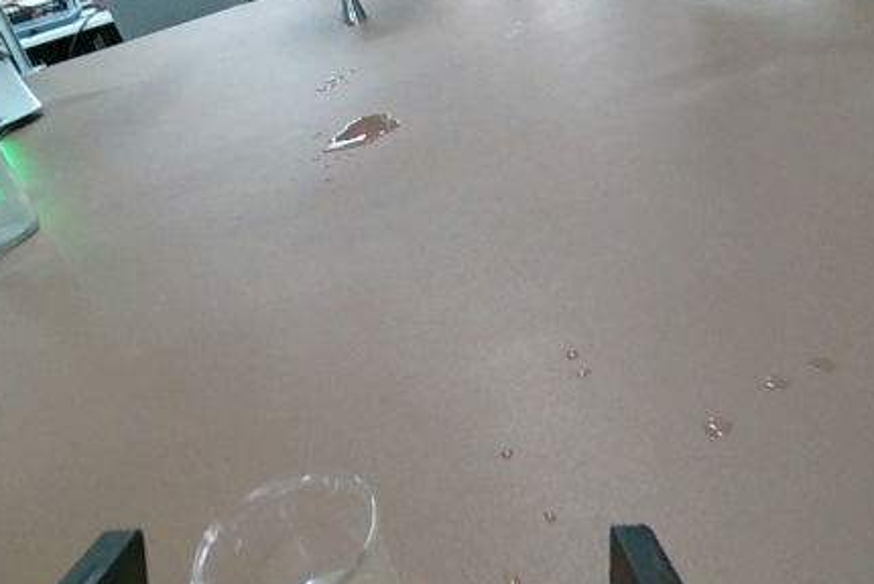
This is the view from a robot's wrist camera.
approach-axis distance from the jaw tips to the cup seen at (295, 572): 8.4 cm
the cup seen at (295, 572) horizontal offset from tool tip: left 3.3 cm
